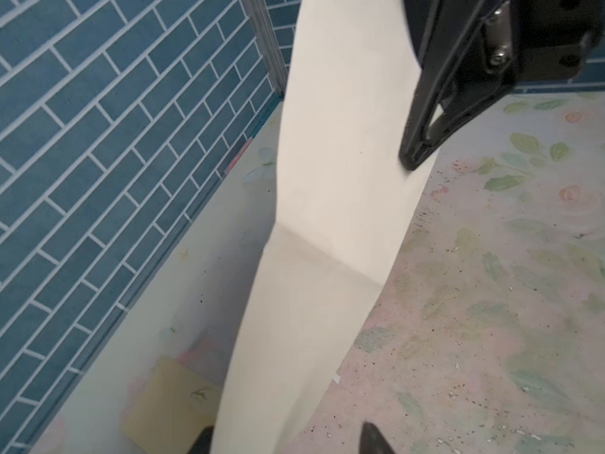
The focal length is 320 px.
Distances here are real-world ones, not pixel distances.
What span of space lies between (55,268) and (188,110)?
36.4 centimetres

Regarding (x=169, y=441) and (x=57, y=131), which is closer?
(x=169, y=441)

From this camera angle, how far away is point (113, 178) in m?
0.543

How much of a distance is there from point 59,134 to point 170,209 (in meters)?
0.227

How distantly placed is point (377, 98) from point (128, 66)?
1.823 feet

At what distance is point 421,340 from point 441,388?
0.175 ft

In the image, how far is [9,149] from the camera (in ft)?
1.380

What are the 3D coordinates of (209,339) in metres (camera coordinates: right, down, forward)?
(-0.146, 0.165, 0.476)

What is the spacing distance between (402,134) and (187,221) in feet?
2.034

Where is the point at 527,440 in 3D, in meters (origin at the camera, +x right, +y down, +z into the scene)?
(0.218, 0.193, 0.303)

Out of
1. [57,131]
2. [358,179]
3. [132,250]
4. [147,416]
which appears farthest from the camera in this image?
[132,250]

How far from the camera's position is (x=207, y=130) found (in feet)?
2.298

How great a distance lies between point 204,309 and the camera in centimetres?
51.4

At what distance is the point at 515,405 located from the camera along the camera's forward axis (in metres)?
0.323

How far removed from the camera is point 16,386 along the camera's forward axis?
0.458 meters

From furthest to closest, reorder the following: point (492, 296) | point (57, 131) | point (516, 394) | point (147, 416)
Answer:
point (57, 131)
point (147, 416)
point (492, 296)
point (516, 394)

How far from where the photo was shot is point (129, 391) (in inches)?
18.22

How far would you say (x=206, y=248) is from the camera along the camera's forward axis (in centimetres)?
60.0

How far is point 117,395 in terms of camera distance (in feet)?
1.527

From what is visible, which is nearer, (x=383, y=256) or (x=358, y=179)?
(x=358, y=179)

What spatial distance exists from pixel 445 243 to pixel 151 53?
0.572 m

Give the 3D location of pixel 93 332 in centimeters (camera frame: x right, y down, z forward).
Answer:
(-38.6, 18.1, 55.2)
